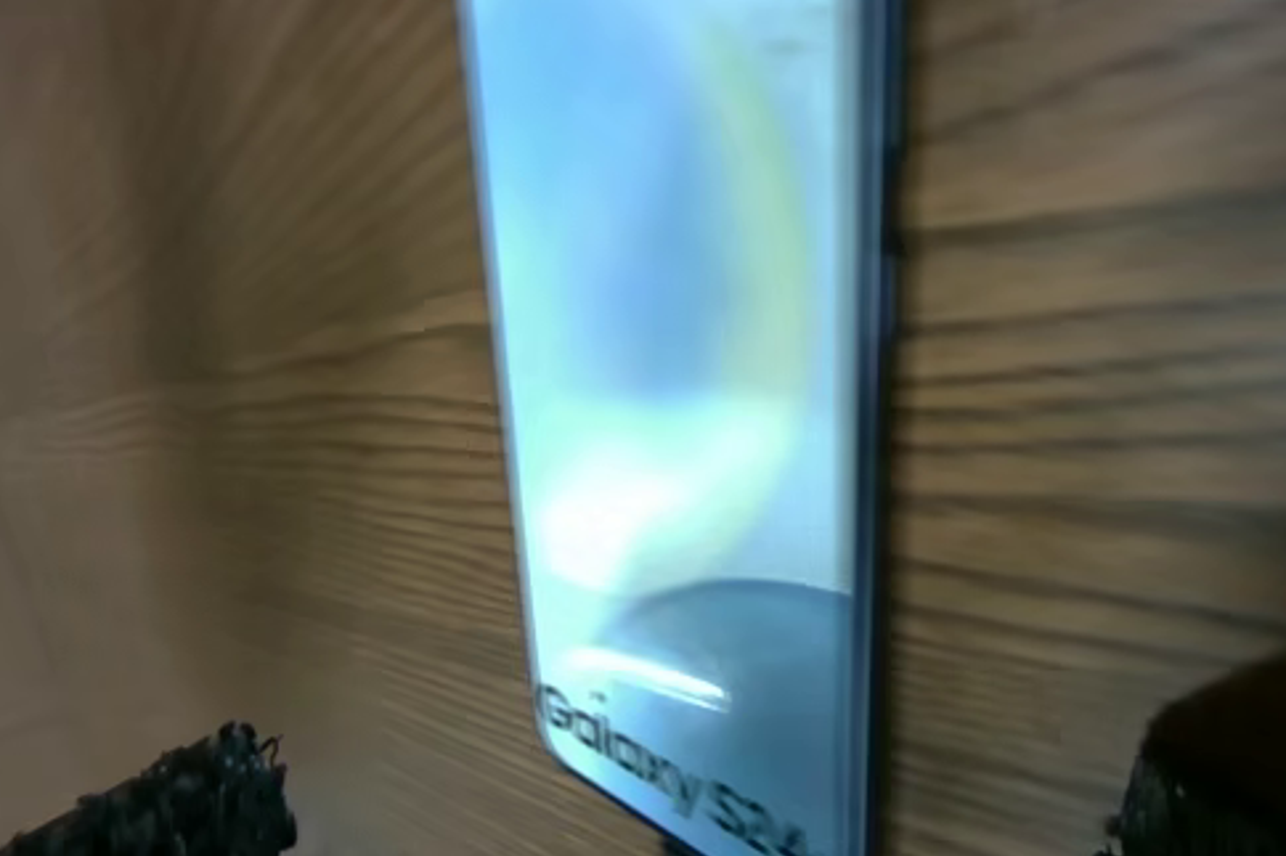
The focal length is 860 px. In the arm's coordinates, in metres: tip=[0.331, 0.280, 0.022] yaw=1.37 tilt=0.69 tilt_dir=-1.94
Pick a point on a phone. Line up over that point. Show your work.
Phone: pixel (688, 112)
Going straight down, the gripper lands at: (837, 683)
Gap right in the picture ≈ -0.027 m
Gap up in the picture ≈ 0.071 m
Picture right, in the arm's axes = (cos(yaw), sin(yaw)) = (cos(1.37), sin(1.37)) = (0.199, 0.980)
Picture up, in the arm's axes = (-sin(yaw), cos(yaw)) = (-0.980, 0.199)
Move = gap right × picture right + gap up × picture up = -0.027 × (0.199, 0.980) + 0.071 × (-0.980, 0.199) = (-0.075, -0.012) m
Goal = tip + move = (0.331, 0.280) + (-0.075, -0.012) = (0.256, 0.268) m
Distance to move = √((-0.075)² + (-0.012)²) = 0.076 m
Lined up before the move (within 0.02 m)? 0.076 ≥ 0.02, so no
